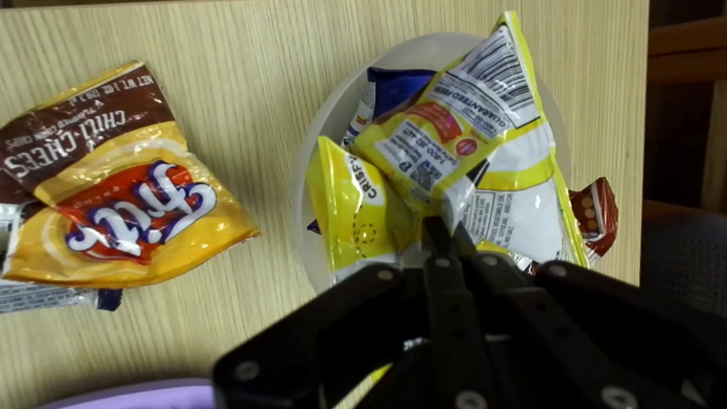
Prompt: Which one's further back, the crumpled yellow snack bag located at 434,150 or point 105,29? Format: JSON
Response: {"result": "point 105,29"}

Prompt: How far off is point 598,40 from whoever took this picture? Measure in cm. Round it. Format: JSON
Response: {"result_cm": 40}

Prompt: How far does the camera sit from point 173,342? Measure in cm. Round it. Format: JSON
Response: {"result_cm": 29}

